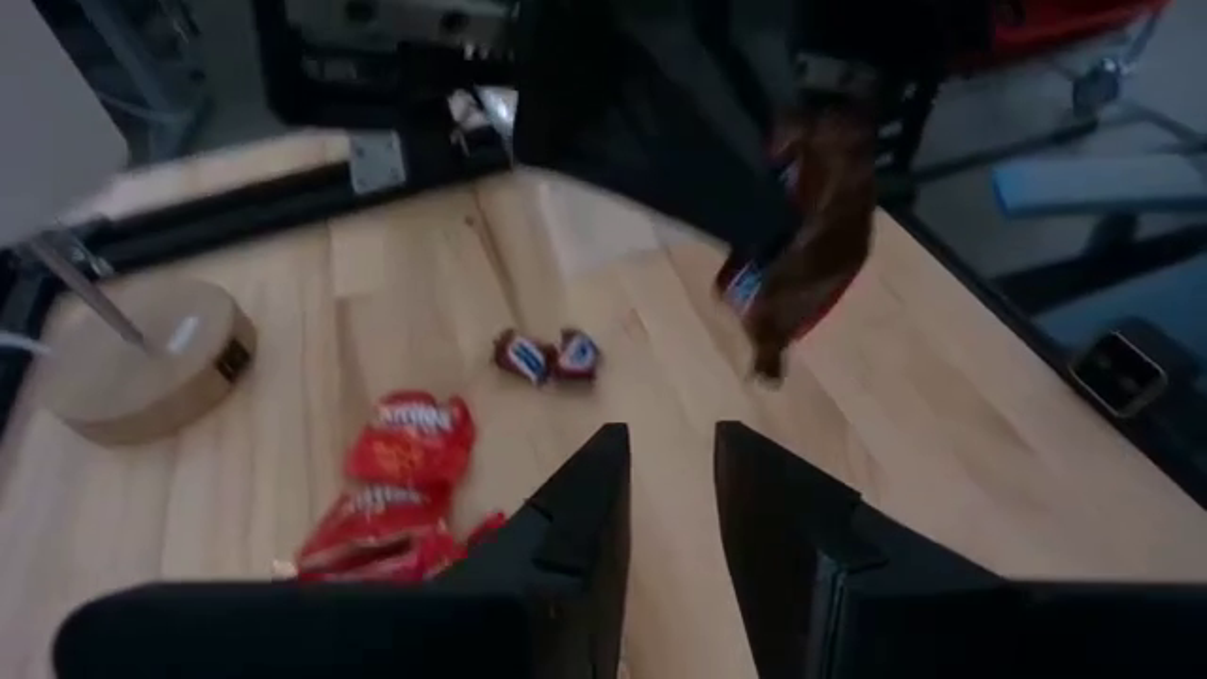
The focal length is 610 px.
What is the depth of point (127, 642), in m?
0.04
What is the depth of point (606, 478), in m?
0.08
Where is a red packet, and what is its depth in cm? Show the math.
Pixel: (412, 446)
Edge pixels: (362, 433), (473, 446)
Size in pixels = sqrt((473 - 362)**2 + (446 - 433)**2) = 112 px
True size ~ 7.5 cm
Depth = focal length * true size / size in pixels = 610 * 7.5 / 112 = 40.8 cm
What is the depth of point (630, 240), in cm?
53.7
